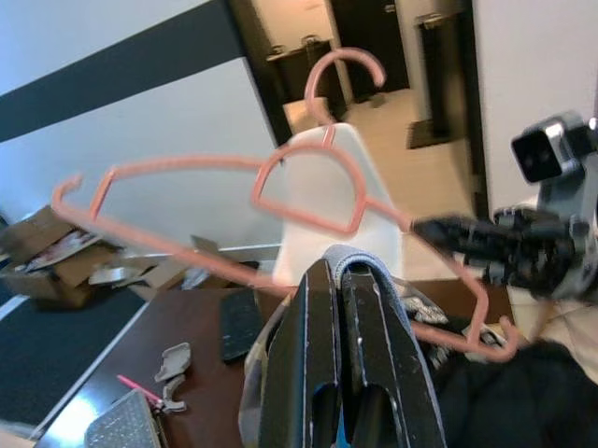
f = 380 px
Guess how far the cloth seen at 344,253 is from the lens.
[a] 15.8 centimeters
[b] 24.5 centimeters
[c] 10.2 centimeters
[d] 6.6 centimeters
[c] 10.2 centimeters
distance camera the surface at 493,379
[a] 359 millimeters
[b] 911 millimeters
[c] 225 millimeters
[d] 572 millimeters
[a] 359 millimeters
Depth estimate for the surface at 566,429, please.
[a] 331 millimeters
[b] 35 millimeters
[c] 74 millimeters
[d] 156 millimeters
[a] 331 millimeters
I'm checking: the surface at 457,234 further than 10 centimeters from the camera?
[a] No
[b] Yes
[b] Yes
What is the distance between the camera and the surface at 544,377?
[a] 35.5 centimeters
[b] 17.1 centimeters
[a] 35.5 centimeters
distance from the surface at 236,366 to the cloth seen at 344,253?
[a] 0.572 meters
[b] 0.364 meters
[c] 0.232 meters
[a] 0.572 meters
